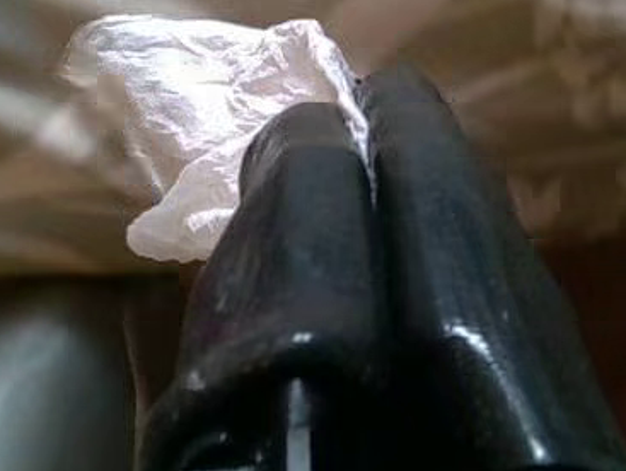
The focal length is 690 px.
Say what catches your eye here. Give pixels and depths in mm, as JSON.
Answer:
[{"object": "crumpled tissue", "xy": [208, 125], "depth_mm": 135}]

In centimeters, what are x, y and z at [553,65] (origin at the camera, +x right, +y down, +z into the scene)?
(7.2, -5.0, 19.8)

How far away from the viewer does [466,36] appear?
194 millimetres

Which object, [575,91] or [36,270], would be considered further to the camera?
[36,270]

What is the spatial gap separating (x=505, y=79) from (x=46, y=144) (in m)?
0.14

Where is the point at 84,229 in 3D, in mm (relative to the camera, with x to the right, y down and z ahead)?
(-73, -2, 224)

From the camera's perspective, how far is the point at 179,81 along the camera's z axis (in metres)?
0.15

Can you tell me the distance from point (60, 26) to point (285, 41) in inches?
2.92

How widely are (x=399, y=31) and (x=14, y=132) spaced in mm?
114

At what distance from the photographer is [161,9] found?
0.590ft

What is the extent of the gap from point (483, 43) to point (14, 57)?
0.430 feet

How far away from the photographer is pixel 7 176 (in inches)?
8.12

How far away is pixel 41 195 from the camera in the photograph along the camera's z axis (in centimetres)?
21.1

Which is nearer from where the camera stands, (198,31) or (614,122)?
(198,31)

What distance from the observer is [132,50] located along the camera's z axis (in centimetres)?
16.7

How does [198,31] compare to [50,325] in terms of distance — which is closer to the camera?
[198,31]

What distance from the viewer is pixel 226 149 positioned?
0.410 ft

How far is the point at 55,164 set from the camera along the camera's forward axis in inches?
8.00
